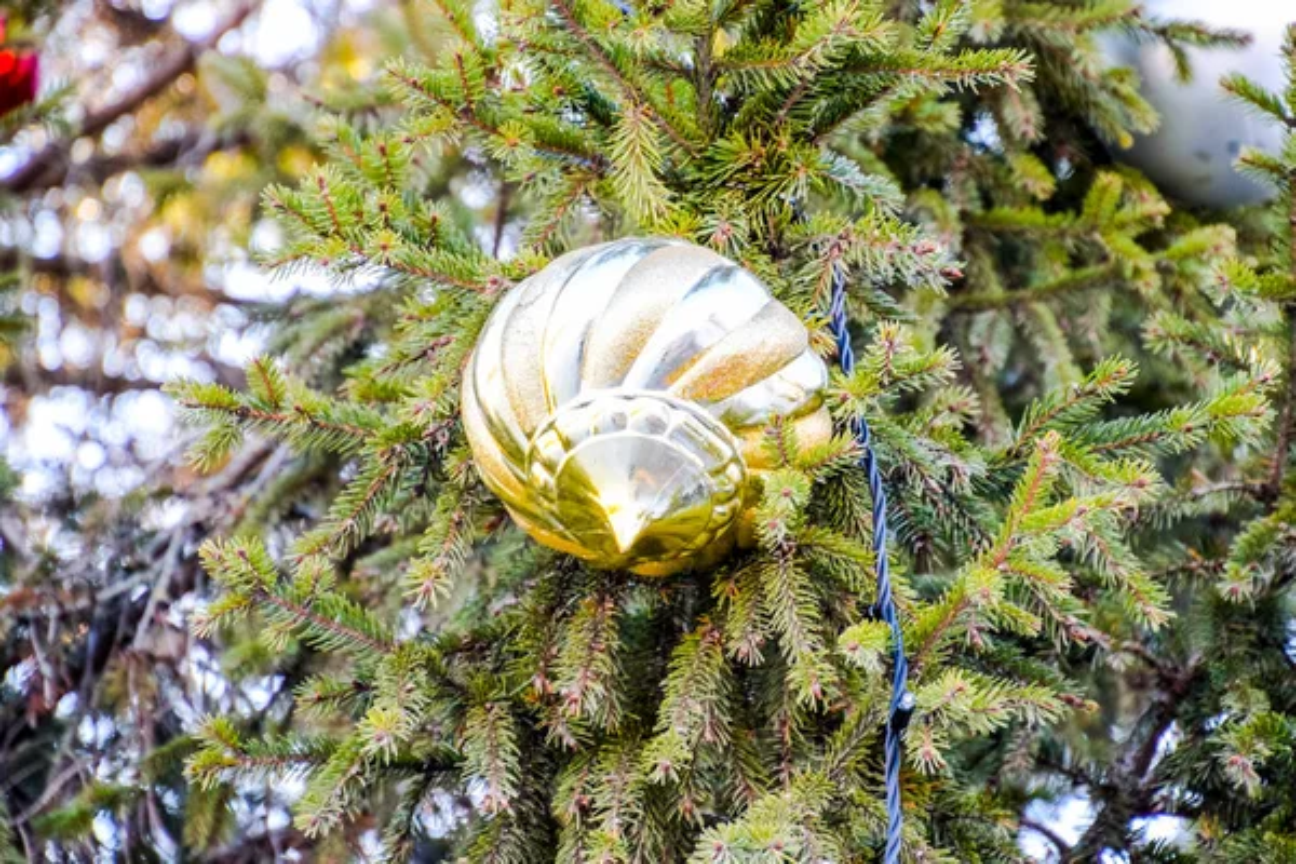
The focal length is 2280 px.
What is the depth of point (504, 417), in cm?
94.1
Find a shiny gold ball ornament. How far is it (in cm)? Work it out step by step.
Position in the image: (636, 402)
Edge pixels: (480, 467), (804, 329)
Size in the image = sqrt((804 - 480)^2 + (467 - 329)^2) = 352 px
True size ≈ 14.5 cm
Distance from the camera = focal length * true size / size in the image = 2280 * 14.5 / 352 = 93.9 cm
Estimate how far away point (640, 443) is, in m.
0.913
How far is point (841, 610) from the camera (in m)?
0.983
